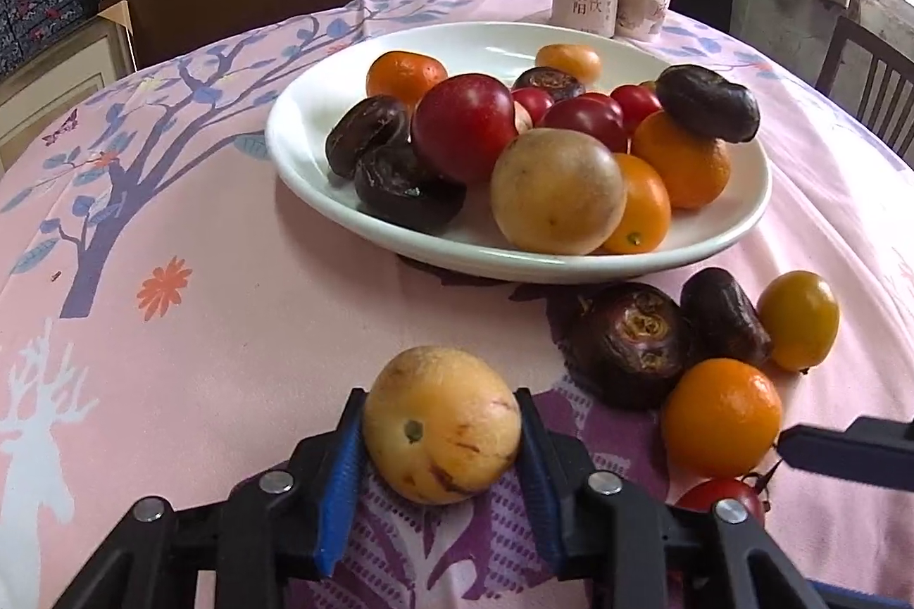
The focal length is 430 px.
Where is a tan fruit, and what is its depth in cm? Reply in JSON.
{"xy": [439, 414], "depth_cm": 9.3}
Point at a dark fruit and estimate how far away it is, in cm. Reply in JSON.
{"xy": [380, 118], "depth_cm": 16.3}
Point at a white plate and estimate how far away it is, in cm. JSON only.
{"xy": [305, 112], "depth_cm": 20.4}
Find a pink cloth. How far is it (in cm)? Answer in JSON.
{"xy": [146, 322], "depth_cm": 15.6}
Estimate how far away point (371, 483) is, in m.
0.117
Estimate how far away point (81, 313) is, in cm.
15.9
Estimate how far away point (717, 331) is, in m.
0.114
